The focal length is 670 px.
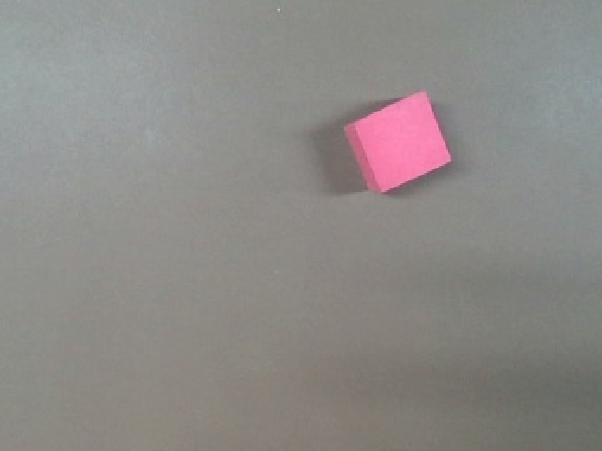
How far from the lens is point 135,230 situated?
1.952ft

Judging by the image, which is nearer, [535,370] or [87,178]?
[87,178]

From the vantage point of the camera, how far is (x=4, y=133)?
0.581 meters

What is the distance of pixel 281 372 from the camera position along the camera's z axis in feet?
2.013

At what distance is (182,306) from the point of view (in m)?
0.603

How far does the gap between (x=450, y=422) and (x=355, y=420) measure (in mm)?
89

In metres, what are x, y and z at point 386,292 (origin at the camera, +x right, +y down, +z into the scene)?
(0.076, 0.062, 0.613)

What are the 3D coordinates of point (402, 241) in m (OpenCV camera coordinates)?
(0.088, 0.015, 0.609)

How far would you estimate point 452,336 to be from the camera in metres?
0.619

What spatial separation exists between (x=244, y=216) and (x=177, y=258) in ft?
0.234

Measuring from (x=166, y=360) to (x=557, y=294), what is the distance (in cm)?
35.8

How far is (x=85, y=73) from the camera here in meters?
0.580

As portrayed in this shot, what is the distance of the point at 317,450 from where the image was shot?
622mm

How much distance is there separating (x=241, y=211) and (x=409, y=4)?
0.221 metres

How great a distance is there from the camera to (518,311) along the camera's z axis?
62.0 centimetres

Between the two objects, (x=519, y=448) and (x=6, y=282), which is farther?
(x=519, y=448)

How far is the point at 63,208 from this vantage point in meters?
0.589

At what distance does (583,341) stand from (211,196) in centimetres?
36.0

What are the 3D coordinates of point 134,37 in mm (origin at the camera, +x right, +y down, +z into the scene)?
(-143, -160, 580)

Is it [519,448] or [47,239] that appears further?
[519,448]

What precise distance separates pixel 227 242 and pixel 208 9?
0.648 ft
